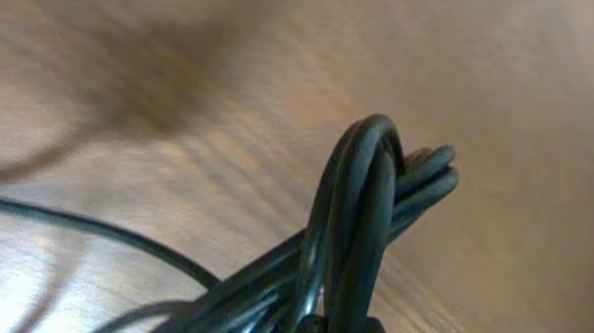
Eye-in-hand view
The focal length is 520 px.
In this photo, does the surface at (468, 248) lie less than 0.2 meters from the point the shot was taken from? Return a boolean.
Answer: False
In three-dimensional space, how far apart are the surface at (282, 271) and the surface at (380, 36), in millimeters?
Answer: 196 millimeters
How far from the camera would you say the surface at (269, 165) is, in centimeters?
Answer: 28.6 centimeters
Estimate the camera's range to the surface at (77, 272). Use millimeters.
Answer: 246 millimeters
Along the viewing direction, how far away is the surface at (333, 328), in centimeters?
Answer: 8.5 centimeters
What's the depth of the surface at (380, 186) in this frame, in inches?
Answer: 3.8 inches
